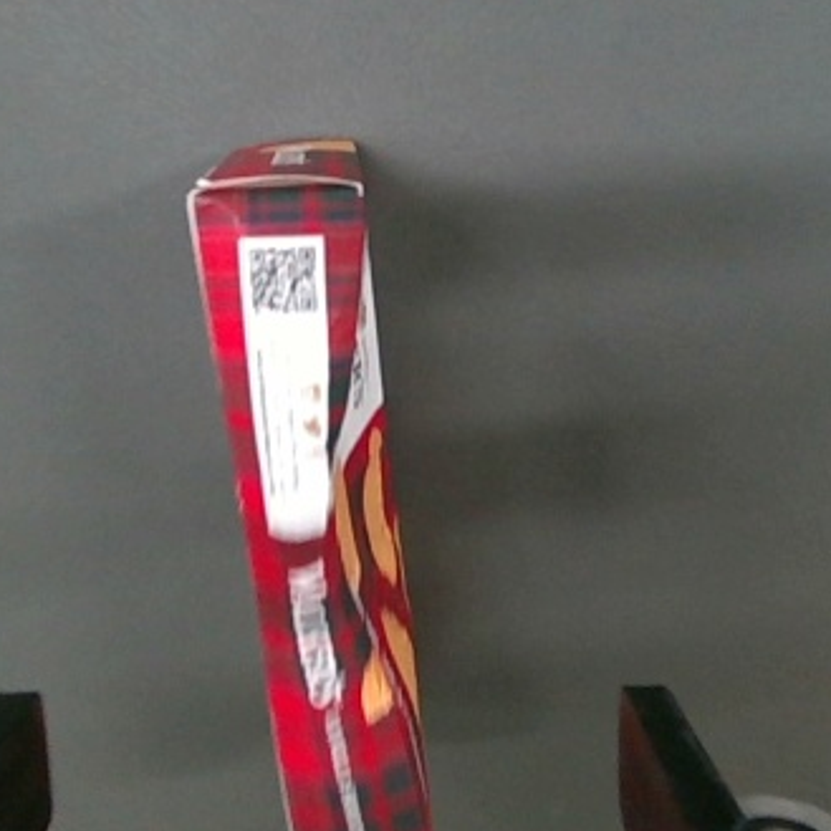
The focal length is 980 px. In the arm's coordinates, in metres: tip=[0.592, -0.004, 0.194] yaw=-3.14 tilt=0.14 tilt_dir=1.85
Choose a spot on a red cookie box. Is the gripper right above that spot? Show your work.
Red cookie box: at (319, 567)
Where the gripper would land: (334, 495)
Offset right in the image ≈ -0.005 m
Offset up in the image ≈ -0.018 m
Image right, in the arm's axes = (cos(yaw), sin(yaw)) = (cos(-3.14), sin(-3.14)) = (-1.000, -0.002)
Image up, in the arm's axes = (-sin(yaw), cos(yaw)) = (0.002, -1.000)
Move = offset right × image right + offset up × image up = -0.005 × (-1.000, -0.002) + (-0.018) × (0.002, -1.000) = (0.005, 0.018) m
New position = tip + move = (0.592, -0.004) + (0.005, 0.018) = (0.597, 0.014) m
Distance to move = √(0.005² + 0.018²) = 0.019 m
Lined up (within 0.02 m)? 0.019 < 0.02, so yes
